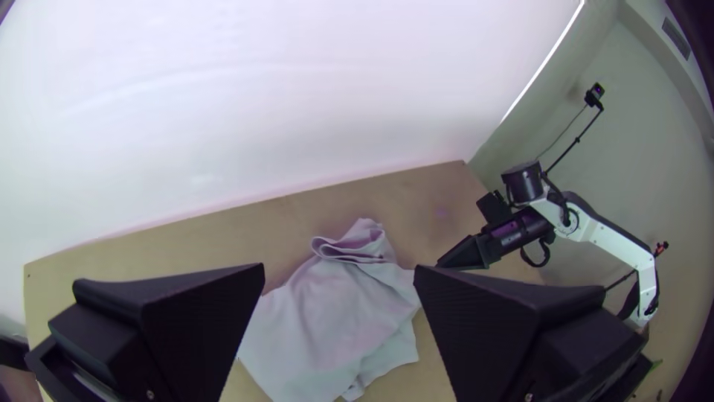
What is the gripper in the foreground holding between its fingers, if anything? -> Nothing clearly gripped
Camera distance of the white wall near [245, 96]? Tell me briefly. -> Approximately 295 mm.
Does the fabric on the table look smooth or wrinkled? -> Wrinkled, with bunched folds
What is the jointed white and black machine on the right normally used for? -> It is a robot arm, normally used for moving and handling objects.
